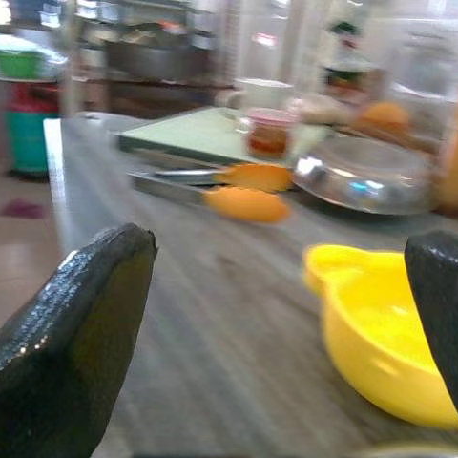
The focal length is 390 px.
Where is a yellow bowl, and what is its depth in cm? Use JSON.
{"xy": [385, 348], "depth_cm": 17.0}
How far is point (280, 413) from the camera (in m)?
0.198
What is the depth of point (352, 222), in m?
0.433
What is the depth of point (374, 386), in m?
0.184
